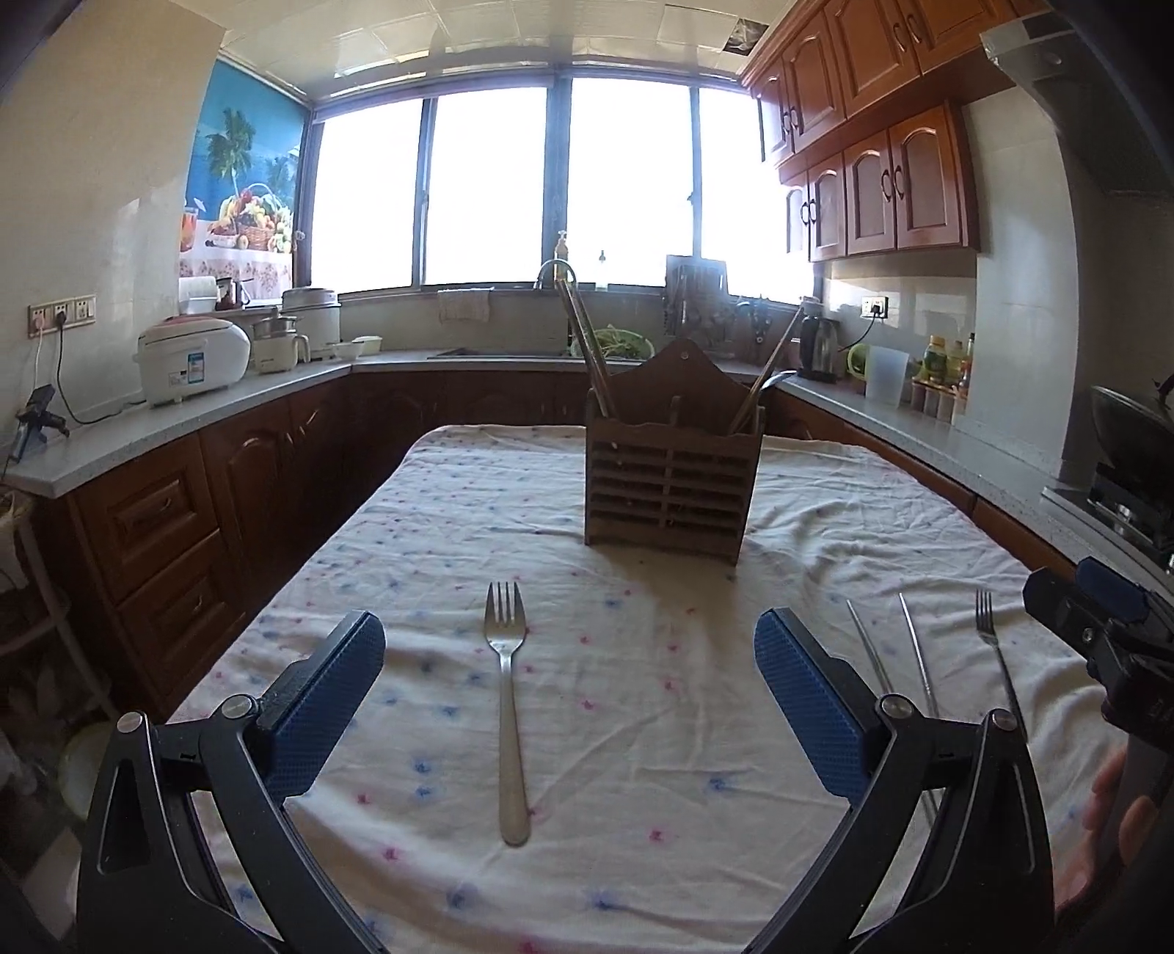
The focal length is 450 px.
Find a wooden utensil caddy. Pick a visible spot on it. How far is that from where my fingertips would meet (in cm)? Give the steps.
Where the fingertips would meet: at (564, 599), depth ≈ 13.1 cm
Wooden utensil caddy: at (670, 481), depth ≈ 37.3 cm
Ahead = object depth - fingertip depth = 37.3 - 13.1 = 24.2 cm
Right of the fingertips ≈ 8.8 cm
Down from the fingertips ≈ -3.5 cm
Distance = √(ahead² + right² + down²) = √(24.2² + 8.8² + (-3.5)²) = 26.0 cm
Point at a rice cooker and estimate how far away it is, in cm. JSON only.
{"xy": [185, 356], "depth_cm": 83.0}
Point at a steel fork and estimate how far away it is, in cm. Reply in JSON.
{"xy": [503, 614], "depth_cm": 30.3}
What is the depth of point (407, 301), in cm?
185.5
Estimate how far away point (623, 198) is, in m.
1.822
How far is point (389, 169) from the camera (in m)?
1.786
